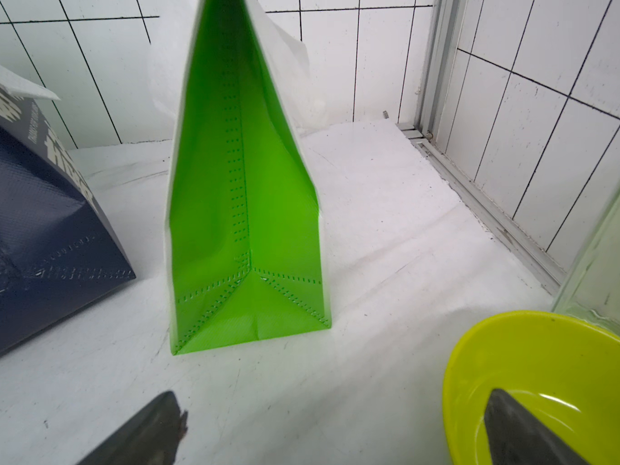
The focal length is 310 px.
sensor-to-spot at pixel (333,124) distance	18.9 inches
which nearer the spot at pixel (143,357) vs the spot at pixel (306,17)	The spot at pixel (143,357)
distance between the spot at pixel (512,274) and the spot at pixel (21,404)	13.5 inches
